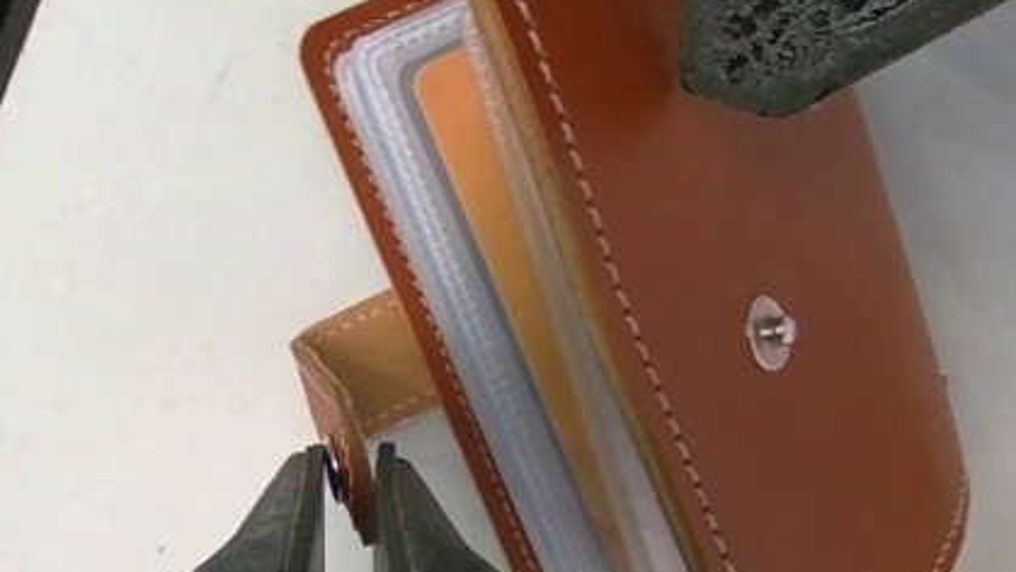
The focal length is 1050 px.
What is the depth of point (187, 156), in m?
0.162
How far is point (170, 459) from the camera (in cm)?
17.4
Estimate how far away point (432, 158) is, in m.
0.144
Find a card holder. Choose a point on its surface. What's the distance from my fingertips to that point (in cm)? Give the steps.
Where the fingertips would meet: pixel (346, 475), depth ~ 14.9 cm
Card holder: pixel (660, 301), depth ~ 10.6 cm
Forward = object depth - fingertip depth = 10.6 - 14.9 = -4.3 cm
Right of the fingertips ~ 3.2 cm
Down from the fingertips ~ -2.2 cm
Total distance = sqrt(forward**2 + right**2 + down**2) = sqrt((-4.3)**2 + 3.2**2 + (-2.2)**2) = 5.8 cm
